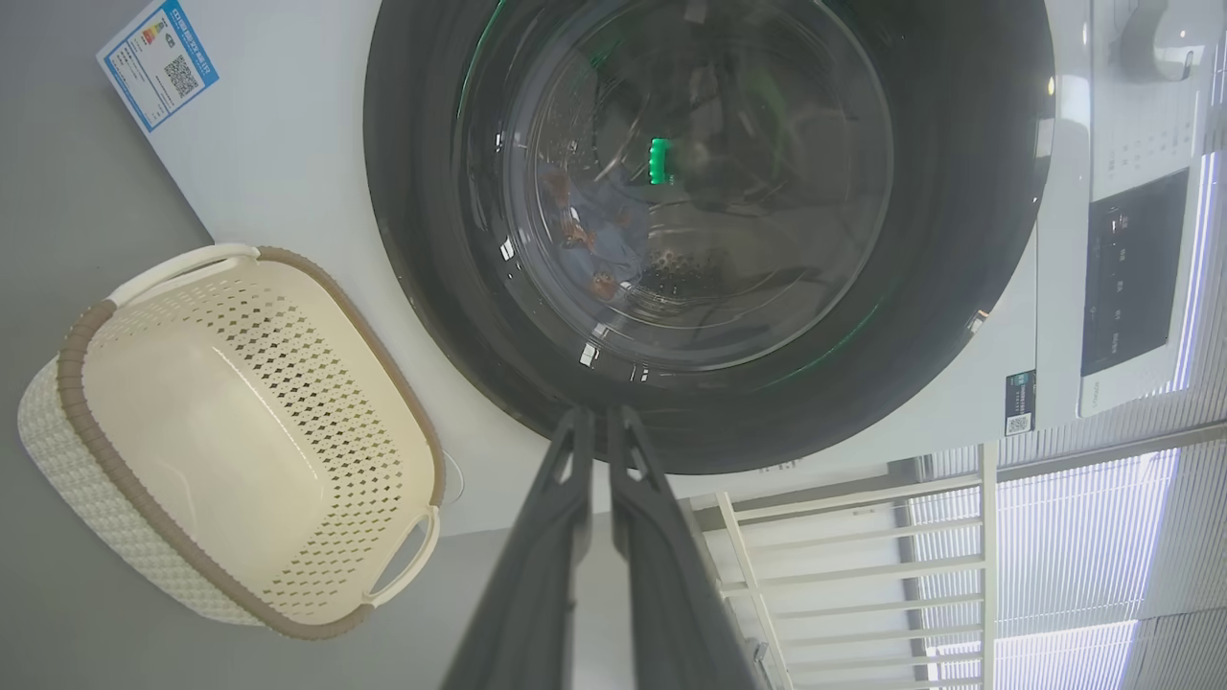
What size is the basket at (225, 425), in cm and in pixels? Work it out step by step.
Actual span: about 28.8 cm
Opposite edges: (119, 287), (369, 613)
Span in the image = sqrt((369 - 119)^2 + (613 - 287)^2) = 411 px
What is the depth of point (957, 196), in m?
0.315
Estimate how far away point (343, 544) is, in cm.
45.7
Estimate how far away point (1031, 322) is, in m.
0.371
